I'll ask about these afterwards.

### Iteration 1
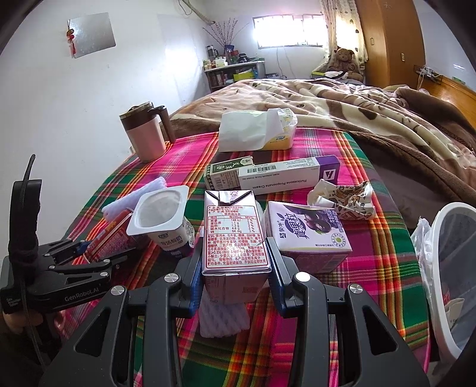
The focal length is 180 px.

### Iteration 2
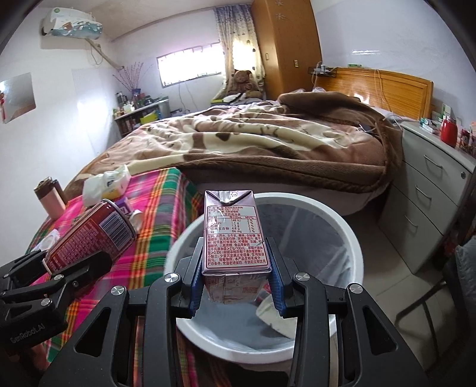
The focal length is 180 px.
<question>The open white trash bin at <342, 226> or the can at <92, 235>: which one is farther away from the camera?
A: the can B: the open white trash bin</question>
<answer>B</answer>
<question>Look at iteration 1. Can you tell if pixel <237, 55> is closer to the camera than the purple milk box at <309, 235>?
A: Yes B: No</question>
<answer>B</answer>
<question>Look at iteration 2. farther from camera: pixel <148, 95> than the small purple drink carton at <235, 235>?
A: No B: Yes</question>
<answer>B</answer>
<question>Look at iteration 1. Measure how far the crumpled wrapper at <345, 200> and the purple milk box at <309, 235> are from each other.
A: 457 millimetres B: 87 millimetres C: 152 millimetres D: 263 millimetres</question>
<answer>B</answer>
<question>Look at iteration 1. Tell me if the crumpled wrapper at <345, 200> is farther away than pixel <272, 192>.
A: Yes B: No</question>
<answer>B</answer>
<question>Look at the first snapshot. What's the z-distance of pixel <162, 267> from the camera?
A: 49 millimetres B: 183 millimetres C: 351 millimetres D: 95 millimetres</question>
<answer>B</answer>
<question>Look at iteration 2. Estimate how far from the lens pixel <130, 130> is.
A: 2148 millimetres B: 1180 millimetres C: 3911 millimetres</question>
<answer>A</answer>
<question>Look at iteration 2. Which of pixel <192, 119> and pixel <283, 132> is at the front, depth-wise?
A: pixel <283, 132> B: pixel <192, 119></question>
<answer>A</answer>
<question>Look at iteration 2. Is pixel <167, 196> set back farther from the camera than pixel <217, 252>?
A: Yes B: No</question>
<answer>A</answer>
